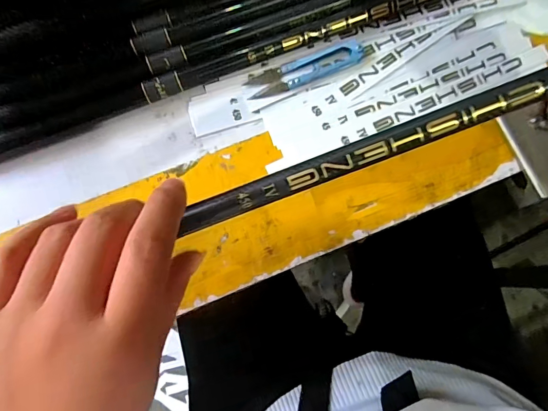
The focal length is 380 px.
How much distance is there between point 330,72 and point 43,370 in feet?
0.932

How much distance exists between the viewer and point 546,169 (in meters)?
0.305

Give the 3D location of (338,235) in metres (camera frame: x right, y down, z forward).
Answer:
(0.051, 0.024, 0.302)

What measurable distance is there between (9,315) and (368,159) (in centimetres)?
18.2

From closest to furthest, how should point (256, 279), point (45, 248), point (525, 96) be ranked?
point (45, 248) → point (525, 96) → point (256, 279)

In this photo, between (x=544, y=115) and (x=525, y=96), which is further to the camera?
(x=544, y=115)

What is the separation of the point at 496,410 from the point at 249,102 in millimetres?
316

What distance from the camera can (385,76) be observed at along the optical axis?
1.062 ft

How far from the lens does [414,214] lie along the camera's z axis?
304mm

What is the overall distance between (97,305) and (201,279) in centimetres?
14.8

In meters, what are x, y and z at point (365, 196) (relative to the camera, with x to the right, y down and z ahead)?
(0.073, -0.007, 0.308)

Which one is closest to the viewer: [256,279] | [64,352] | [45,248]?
[64,352]

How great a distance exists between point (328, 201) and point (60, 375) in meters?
0.218

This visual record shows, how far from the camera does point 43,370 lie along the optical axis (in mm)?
141

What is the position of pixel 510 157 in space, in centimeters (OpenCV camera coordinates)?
(19.3, -4.0, 31.2)

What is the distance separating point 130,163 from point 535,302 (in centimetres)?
102.2

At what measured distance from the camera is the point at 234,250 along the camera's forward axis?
299 millimetres

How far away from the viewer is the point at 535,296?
3.095ft

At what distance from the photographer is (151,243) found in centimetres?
15.2

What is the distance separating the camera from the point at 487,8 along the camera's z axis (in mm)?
335

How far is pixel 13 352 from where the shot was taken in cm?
14.5

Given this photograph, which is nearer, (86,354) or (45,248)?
(86,354)

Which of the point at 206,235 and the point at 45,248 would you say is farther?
the point at 206,235
